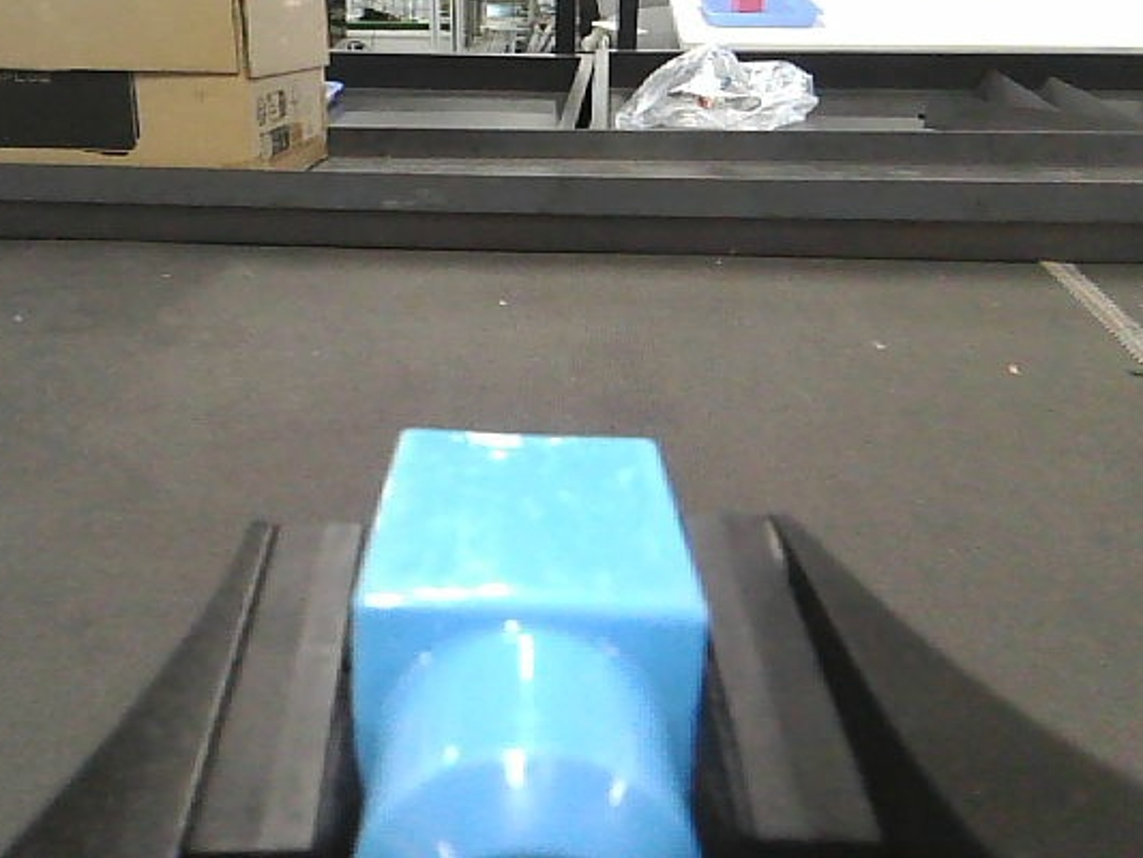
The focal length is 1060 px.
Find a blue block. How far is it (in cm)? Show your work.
Position in the image: (528, 644)
Edges: (352, 644), (704, 644)
Size in pixels = 704 - 352 = 352 px
True size ≈ 2.9 cm
Depth = focal length * true size / size in pixels = 1060 * 2.9 / 352 = 8.7 cm
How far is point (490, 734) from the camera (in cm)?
7.7
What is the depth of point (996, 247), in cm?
94.0
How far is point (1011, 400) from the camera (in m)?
0.737
